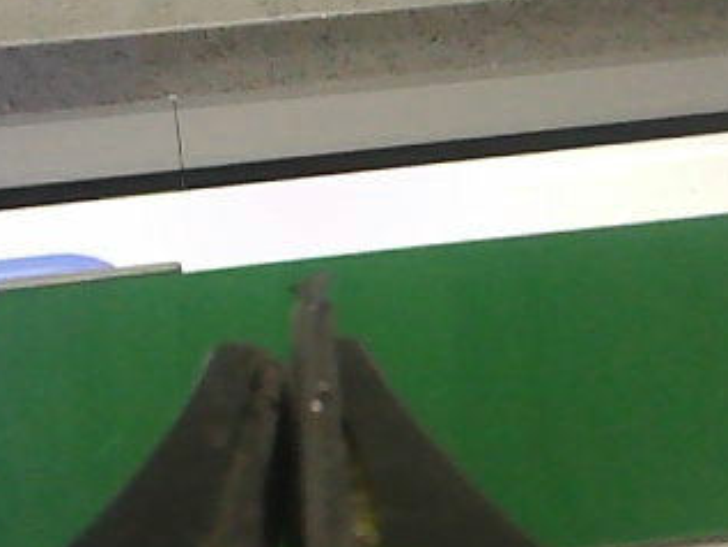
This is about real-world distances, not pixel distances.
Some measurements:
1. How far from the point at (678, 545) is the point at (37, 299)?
233 millimetres.
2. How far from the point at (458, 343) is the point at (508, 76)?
240 millimetres.
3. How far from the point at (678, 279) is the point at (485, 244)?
70 millimetres.
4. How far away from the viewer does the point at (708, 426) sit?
359 millimetres.
